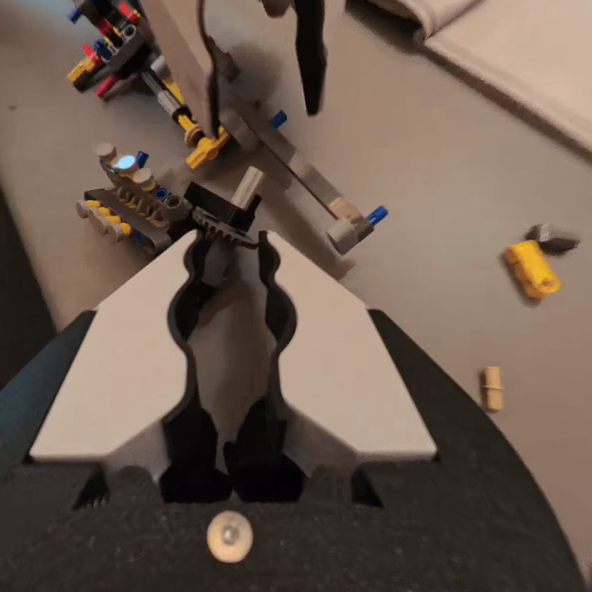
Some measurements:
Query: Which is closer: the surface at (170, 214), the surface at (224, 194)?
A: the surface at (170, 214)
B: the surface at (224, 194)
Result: A: the surface at (170, 214)
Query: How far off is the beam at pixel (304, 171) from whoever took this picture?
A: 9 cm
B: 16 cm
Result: B: 16 cm
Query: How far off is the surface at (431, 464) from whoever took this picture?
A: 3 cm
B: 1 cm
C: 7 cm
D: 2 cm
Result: C: 7 cm
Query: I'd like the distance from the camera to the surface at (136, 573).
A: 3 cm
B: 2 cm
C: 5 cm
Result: C: 5 cm
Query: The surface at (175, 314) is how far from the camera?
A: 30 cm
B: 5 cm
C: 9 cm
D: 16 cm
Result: C: 9 cm
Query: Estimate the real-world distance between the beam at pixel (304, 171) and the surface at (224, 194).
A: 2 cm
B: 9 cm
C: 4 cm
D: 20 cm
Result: C: 4 cm
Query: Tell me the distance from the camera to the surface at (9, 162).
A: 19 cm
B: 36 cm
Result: A: 19 cm
